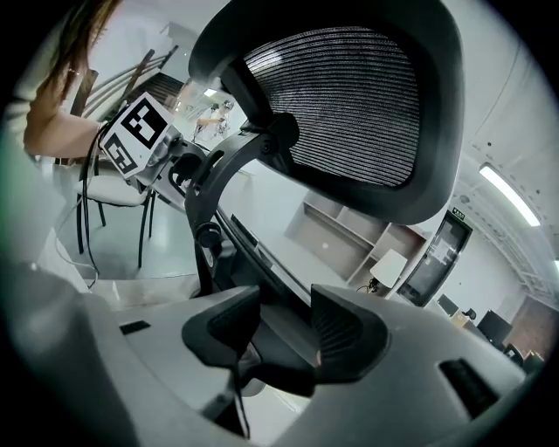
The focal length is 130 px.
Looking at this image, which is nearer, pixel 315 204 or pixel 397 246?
pixel 397 246

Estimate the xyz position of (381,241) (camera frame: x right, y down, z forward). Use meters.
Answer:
(0.642, 0.124, 0.733)

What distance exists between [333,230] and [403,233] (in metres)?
0.503

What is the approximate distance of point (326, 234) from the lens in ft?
3.383

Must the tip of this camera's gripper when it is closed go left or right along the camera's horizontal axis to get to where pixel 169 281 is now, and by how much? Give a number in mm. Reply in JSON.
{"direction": "left", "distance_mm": 745}

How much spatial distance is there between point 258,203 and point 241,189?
0.257m

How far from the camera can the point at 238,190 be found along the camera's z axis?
4.599 ft

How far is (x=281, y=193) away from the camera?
4.439ft

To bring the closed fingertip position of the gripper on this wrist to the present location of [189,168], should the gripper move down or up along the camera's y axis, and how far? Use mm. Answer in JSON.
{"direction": "up", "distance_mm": 155}

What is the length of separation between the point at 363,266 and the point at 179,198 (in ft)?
3.274

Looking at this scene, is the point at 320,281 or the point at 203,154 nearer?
the point at 203,154

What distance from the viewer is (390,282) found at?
0.548m

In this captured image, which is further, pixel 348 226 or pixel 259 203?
pixel 259 203

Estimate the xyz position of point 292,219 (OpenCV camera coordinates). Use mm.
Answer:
(87, -23, 1100)

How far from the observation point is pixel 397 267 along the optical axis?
55.4 cm

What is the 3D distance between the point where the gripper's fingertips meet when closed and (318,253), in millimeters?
1023

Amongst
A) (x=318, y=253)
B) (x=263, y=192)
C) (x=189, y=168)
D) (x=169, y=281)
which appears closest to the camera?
(x=189, y=168)

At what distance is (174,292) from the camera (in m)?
0.645

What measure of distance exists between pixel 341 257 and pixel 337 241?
130mm

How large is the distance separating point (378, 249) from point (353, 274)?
24.3 cm

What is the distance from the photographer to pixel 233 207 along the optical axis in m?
1.470

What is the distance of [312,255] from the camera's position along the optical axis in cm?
105.9

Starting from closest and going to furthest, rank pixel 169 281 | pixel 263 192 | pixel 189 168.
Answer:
pixel 189 168, pixel 169 281, pixel 263 192

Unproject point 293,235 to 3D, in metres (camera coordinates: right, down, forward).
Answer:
(0.111, 0.119, 1.195)

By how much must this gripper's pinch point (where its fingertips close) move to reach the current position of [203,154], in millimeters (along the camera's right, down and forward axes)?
(-141, -180, 105)

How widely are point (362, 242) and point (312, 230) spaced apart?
1.358ft

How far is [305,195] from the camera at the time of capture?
3.450ft
